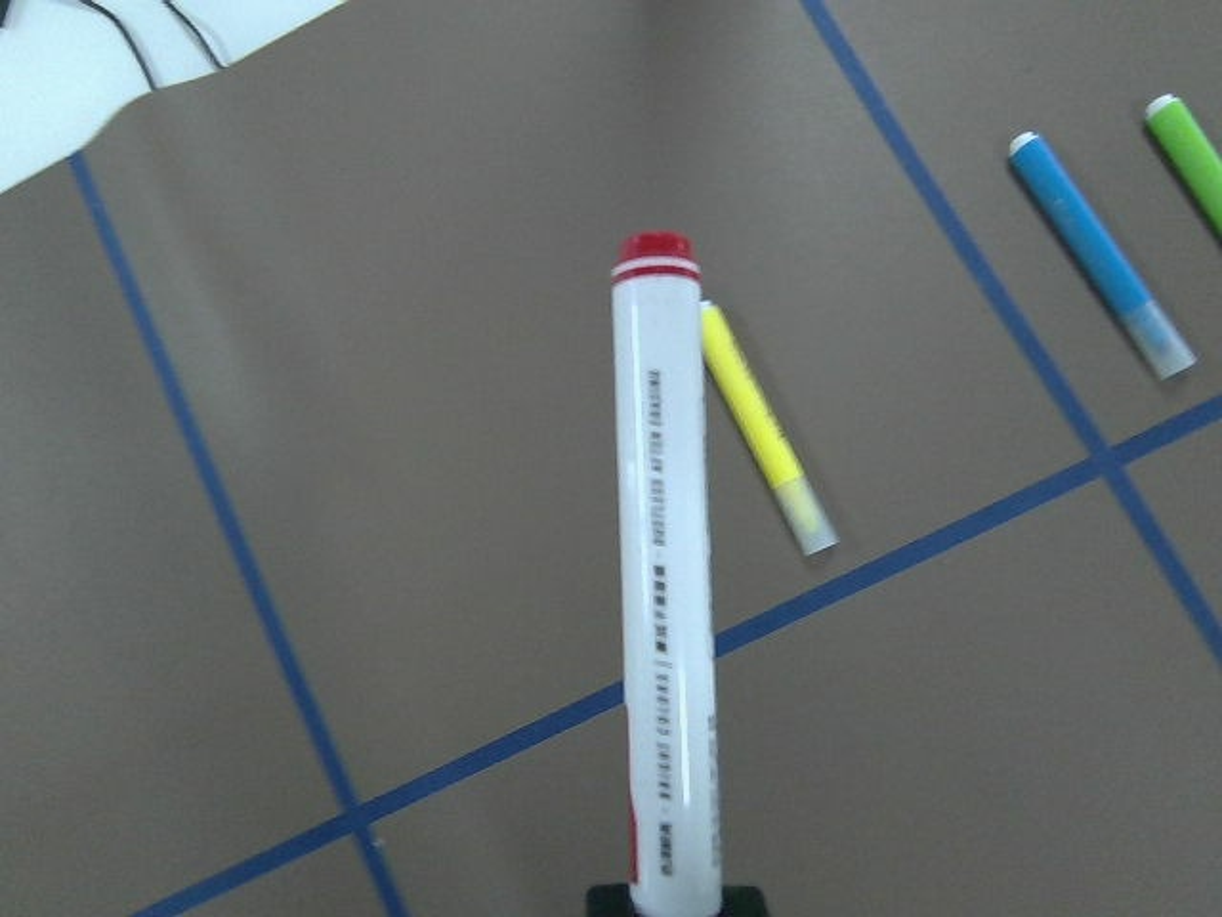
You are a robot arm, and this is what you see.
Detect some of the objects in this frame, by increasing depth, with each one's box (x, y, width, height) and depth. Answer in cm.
- green marker: [1146, 94, 76, 143], 41.1 cm
- blue marker: [1010, 132, 185, 248], 41.7 cm
- yellow marker: [703, 302, 135, 254], 41.8 cm

